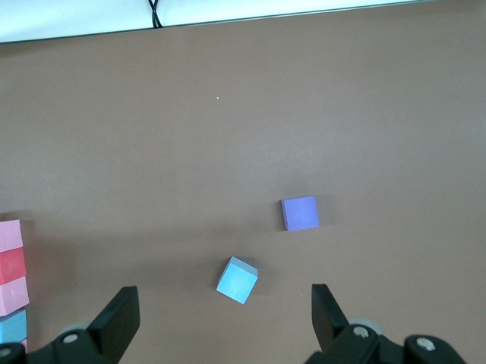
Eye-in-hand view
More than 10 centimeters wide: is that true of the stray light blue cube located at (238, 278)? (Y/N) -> N
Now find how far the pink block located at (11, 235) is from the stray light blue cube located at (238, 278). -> 47.7 centimeters
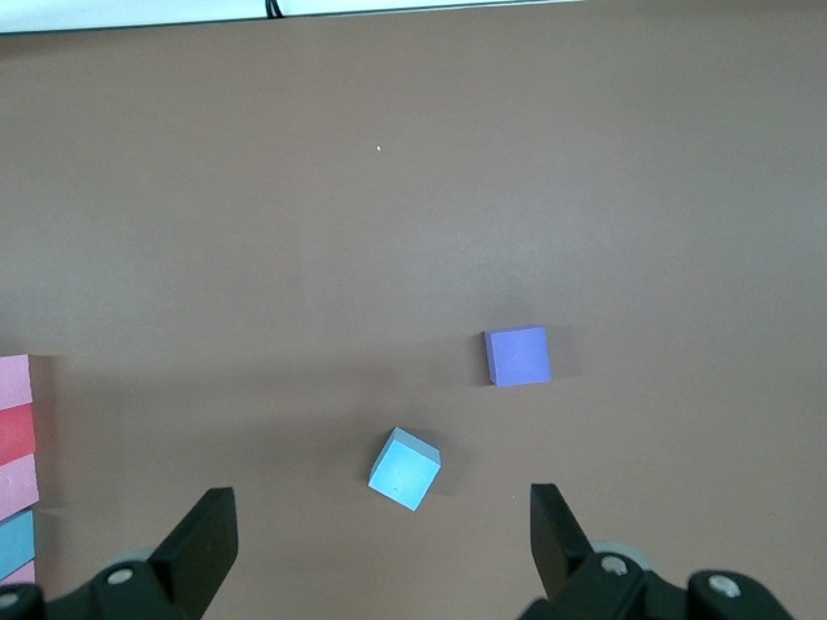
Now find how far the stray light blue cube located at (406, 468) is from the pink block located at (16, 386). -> 47.3 centimeters
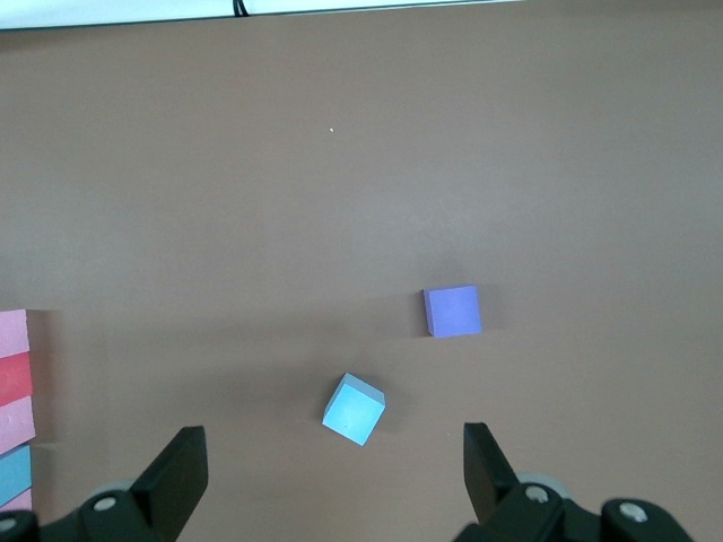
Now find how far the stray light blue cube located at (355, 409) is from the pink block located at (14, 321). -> 48.0 centimeters
